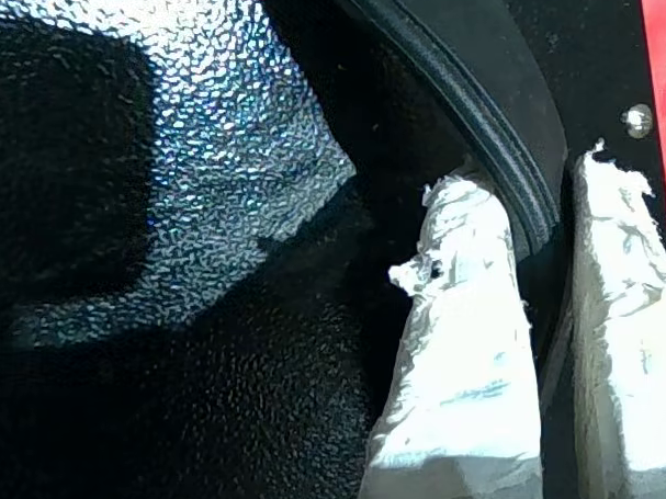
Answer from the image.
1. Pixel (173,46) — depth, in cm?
14 centimetres
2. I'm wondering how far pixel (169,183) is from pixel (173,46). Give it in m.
0.03 metres
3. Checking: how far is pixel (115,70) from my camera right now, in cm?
14 centimetres
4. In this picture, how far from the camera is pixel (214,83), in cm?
15 centimetres
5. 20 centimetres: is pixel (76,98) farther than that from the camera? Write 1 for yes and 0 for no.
0
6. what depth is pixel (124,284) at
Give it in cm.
15 centimetres
